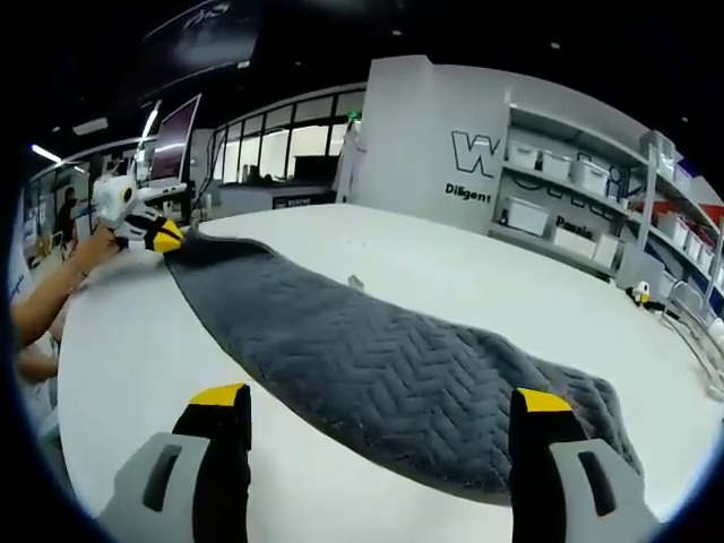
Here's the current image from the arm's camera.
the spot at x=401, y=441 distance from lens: 121 mm
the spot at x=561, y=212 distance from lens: 1859 mm
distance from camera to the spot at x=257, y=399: 144 mm
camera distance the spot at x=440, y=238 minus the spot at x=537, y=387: 549 mm
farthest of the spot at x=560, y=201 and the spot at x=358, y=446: The spot at x=560, y=201
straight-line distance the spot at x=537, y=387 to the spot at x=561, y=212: 2618 mm
